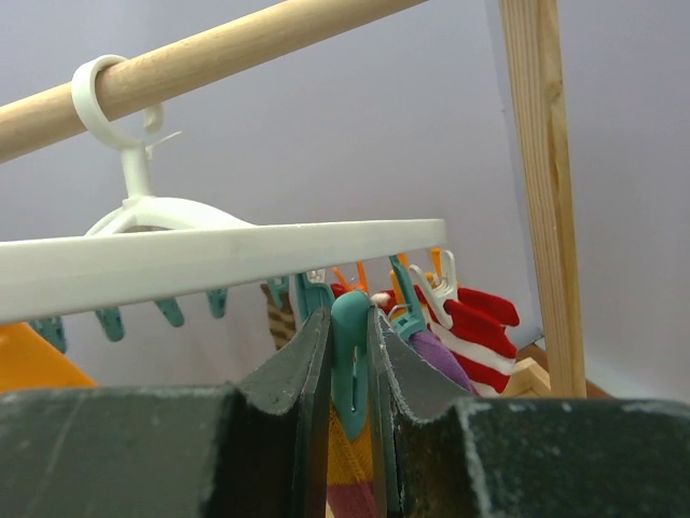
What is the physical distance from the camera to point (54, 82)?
1.449ft

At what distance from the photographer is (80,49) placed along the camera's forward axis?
0.44m

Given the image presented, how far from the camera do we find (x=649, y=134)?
42.6cm

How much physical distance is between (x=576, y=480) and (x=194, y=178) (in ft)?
1.76

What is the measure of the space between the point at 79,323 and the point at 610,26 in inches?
26.49

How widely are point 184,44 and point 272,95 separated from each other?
26.2cm

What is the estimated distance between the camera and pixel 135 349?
0.54m

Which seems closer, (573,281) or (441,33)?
(573,281)

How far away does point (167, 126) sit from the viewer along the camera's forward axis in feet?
1.59

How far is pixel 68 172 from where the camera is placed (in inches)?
18.44

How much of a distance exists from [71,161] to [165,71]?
11.56 inches

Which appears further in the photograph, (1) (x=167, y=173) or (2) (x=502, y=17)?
(1) (x=167, y=173)

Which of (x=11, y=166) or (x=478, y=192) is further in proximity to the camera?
(x=478, y=192)

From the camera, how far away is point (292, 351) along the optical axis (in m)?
0.10

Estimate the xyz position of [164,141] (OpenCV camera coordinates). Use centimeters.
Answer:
(-21.1, -13.8, 47.0)

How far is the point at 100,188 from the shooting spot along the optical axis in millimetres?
483

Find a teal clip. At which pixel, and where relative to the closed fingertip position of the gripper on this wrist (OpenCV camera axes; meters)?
(352,334), offset (0.001, 0.005, -0.009)

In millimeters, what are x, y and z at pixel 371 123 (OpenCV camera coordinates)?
(23, -186, 554)
